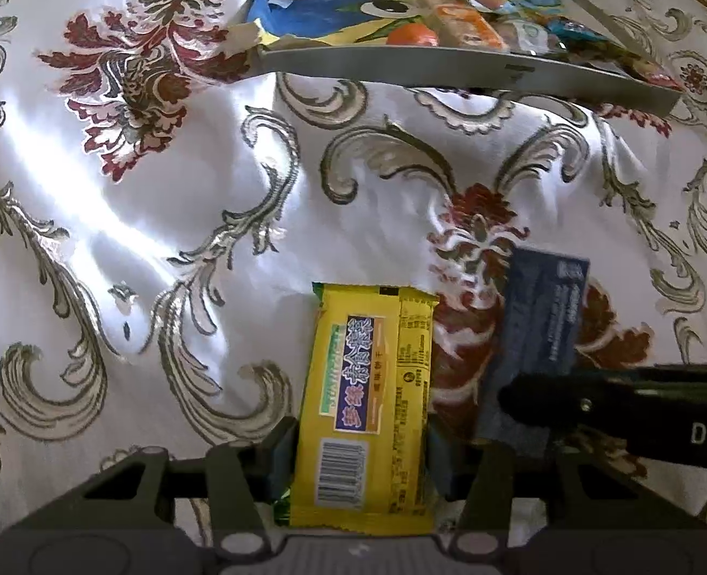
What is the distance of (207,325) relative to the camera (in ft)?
0.576

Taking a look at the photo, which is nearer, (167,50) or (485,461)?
(485,461)

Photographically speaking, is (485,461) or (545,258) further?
(545,258)

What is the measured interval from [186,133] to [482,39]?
19.6cm

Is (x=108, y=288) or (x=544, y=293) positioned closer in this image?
(x=108, y=288)

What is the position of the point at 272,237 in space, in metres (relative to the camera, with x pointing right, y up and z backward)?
(-0.041, 0.026, -0.201)

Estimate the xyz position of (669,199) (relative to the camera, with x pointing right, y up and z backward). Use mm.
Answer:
(253, 80, -244)

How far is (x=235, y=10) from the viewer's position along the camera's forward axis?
0.752ft

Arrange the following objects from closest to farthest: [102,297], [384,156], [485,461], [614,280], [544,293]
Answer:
[485,461] → [102,297] → [544,293] → [384,156] → [614,280]

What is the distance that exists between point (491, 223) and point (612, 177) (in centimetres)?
10.1

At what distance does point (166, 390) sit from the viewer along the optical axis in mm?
155

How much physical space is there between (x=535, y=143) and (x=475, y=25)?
0.119m

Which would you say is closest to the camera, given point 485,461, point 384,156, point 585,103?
point 485,461

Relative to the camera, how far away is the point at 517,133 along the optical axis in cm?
18.6

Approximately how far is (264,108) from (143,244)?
0.089 metres

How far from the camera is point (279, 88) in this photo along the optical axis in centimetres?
18.8

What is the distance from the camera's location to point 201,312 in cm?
17.7

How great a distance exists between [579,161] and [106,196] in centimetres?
26.5

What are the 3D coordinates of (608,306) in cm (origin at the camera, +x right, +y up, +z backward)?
(15.6, -0.8, -20.9)

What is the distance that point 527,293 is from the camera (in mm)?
179

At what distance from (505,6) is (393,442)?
33.0 cm

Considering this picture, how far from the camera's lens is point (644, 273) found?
219 millimetres

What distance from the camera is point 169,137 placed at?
0.190 m
